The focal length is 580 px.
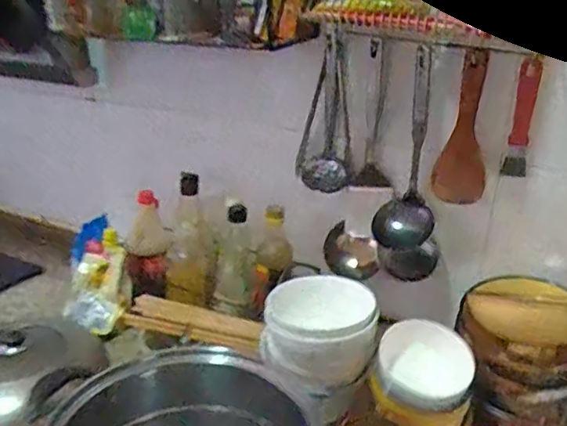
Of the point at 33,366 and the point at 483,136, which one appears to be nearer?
the point at 483,136

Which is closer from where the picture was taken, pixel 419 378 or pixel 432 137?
pixel 419 378

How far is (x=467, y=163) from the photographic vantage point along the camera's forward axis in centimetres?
84.5

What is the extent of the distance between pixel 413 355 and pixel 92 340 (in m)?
0.583

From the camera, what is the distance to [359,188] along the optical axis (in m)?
0.928

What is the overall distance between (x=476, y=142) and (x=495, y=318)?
0.249 m

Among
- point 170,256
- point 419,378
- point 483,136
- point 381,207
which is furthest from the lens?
point 170,256

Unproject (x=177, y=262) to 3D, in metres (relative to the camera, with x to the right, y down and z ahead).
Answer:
(-0.194, 0.091, 1.053)

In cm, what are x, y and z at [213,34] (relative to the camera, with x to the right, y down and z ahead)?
(-11.7, -29.6, 96.1)

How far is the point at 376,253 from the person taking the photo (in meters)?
0.929

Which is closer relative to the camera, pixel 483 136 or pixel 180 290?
pixel 483 136

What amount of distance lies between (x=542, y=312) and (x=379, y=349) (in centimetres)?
21.5

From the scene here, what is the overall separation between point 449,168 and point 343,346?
1.000 feet

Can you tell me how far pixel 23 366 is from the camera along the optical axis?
96.7cm

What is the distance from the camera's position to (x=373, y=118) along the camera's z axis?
35.45 inches

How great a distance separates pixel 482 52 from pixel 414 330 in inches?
15.03

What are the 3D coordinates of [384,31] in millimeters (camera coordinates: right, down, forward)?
(145, -261, 831)

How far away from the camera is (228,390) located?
74.6 centimetres

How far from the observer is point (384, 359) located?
756 millimetres

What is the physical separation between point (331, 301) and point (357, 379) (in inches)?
4.20

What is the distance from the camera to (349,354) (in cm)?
76.9

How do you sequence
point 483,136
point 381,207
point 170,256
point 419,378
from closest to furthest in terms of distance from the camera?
point 419,378
point 483,136
point 381,207
point 170,256

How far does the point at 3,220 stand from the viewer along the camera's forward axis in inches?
48.85
